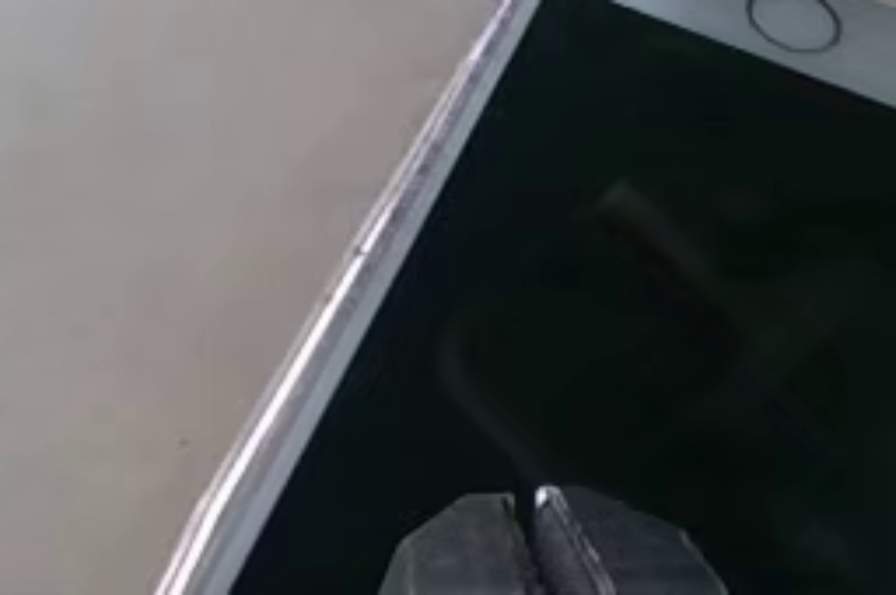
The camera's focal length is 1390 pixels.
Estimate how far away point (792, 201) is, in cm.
14.3
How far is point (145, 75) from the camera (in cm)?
15.2
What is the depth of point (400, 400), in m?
0.12
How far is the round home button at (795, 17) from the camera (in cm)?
15.8
